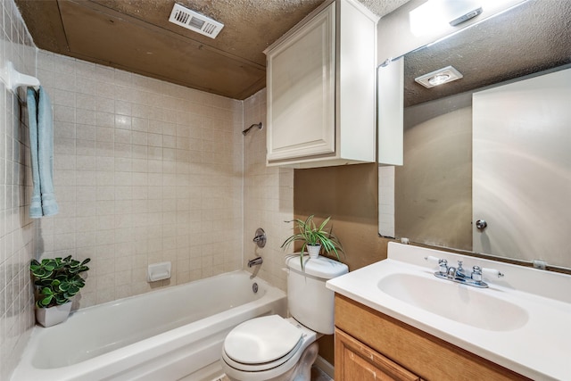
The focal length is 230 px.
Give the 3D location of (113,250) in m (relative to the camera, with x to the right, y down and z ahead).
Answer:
(-1.38, 0.48, 1.86)

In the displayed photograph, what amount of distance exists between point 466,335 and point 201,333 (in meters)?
1.37

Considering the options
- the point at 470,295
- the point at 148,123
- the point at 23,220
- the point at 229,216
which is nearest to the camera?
the point at 470,295

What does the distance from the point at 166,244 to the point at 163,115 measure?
116 cm

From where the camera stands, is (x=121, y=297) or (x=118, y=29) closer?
(x=118, y=29)

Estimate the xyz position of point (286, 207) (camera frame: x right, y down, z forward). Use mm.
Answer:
(11, 145, 1993)

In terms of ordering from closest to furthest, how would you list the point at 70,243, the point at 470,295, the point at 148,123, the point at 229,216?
the point at 470,295
the point at 70,243
the point at 148,123
the point at 229,216

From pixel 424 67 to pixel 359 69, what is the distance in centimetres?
32

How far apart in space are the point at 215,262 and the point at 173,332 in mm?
1008

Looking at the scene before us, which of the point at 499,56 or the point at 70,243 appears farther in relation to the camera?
the point at 70,243

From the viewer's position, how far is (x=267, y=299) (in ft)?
5.97

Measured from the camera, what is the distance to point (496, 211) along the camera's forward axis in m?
0.99

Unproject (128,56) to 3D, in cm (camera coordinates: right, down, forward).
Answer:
(-115, -98, 170)

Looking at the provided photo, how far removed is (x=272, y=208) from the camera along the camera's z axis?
2.15m

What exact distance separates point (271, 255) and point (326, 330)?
35.2 inches

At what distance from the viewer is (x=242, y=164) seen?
2564 millimetres

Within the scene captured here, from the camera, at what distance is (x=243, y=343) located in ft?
4.00

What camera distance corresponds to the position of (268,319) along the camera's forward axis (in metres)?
1.44

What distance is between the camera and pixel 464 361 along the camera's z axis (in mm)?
653

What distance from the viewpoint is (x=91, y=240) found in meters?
1.77

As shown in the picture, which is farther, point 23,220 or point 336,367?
point 23,220

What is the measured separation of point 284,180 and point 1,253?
1.62m

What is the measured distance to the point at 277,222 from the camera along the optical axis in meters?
2.09
